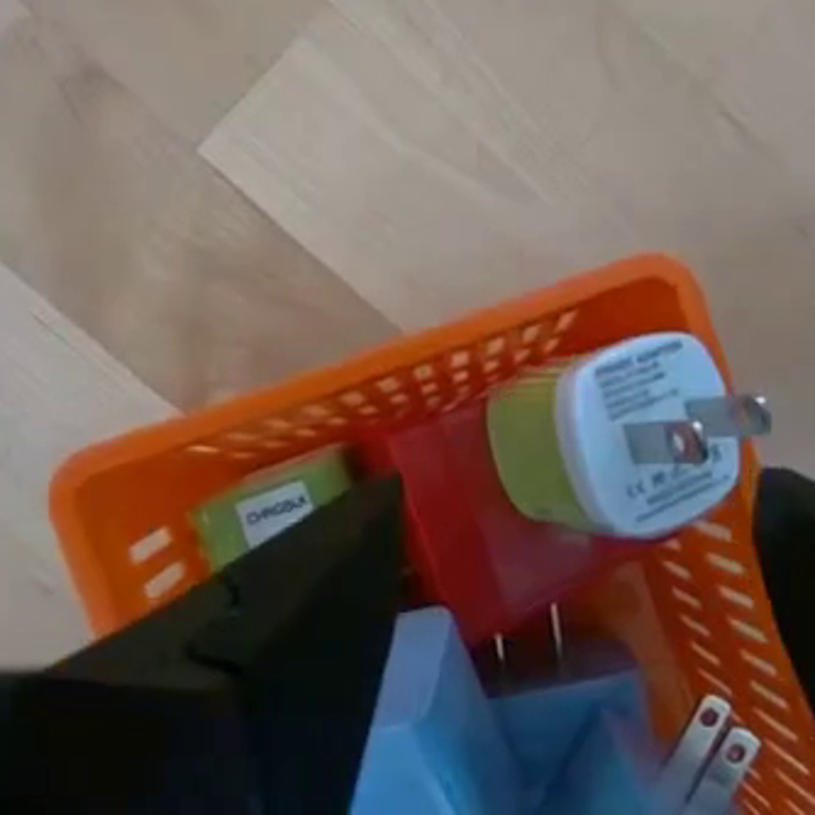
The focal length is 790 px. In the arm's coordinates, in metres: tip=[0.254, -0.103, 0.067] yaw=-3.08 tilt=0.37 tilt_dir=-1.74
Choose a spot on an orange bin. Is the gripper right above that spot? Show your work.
Orange bin: at (140, 511)
Going straight down, the gripper lands at: (576, 491)
Offset right in the image ≈ -0.075 m
Offset up in the image ≈ -0.006 m
Image right, in the arm's axes = (cos(yaw), sin(yaw)) = (cos(-3.08), sin(-3.08)) = (-0.998, -0.062)
Image up, in the arm's axes = (-sin(yaw), cos(yaw)) = (0.062, -0.998)
Move = offset right * image right + offset up * image up = -0.075 * (-0.998, -0.062) + (-0.006) * (0.062, -0.998) = (0.074, 0.011) m
New position = tip + move = (0.254, -0.103) + (0.074, 0.011) = (0.328, -0.092) m
Length of the move = sqrt(0.074^2 + 0.011^2) = 0.075 m
Lined up (within 0.02 m)? 0.075 >= 0.02, so no
